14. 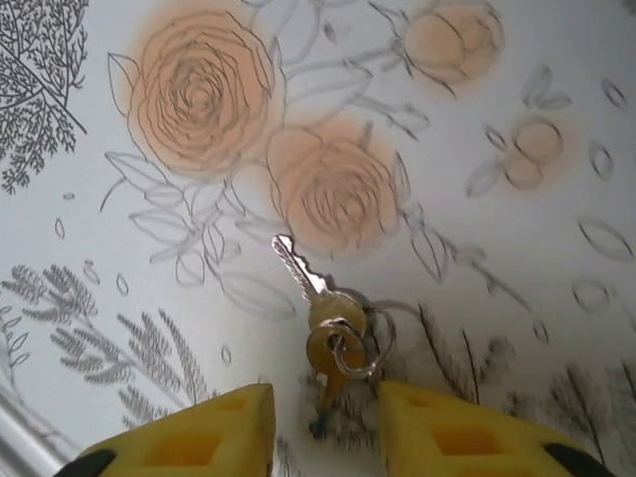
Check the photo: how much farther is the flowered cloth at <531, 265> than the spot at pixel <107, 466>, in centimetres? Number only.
2.3
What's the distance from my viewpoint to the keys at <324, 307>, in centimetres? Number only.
9.5
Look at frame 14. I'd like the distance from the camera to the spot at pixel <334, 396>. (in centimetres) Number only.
9.8
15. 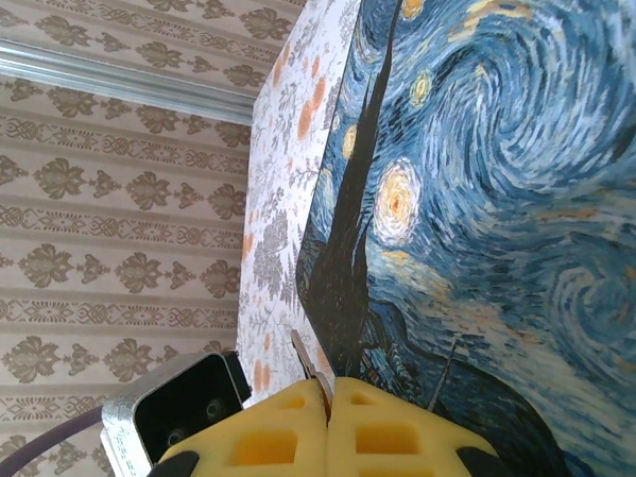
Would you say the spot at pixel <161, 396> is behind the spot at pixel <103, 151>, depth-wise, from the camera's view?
no
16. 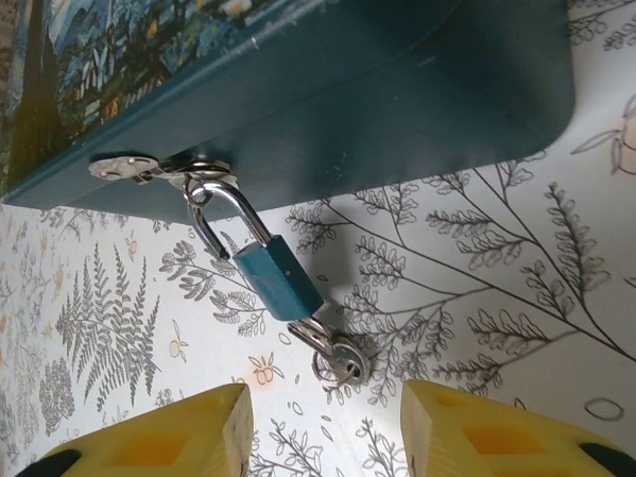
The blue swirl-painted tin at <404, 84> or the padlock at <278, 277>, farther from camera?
padlock
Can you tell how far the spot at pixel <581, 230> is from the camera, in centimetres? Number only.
9.0
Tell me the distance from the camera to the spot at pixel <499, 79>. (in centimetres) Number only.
6.9
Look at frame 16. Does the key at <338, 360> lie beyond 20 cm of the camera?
no
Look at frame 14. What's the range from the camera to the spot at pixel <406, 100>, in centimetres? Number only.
8.6
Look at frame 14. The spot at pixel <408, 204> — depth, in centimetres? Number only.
8.8
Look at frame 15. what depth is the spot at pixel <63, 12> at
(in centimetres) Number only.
58.0
